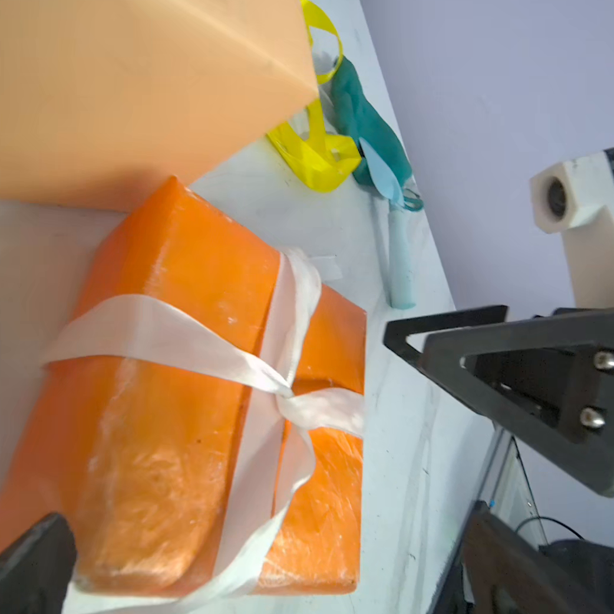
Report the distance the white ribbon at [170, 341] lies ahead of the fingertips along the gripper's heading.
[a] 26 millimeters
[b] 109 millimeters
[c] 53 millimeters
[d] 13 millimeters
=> c
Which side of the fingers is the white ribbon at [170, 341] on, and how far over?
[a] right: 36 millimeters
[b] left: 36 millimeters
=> b
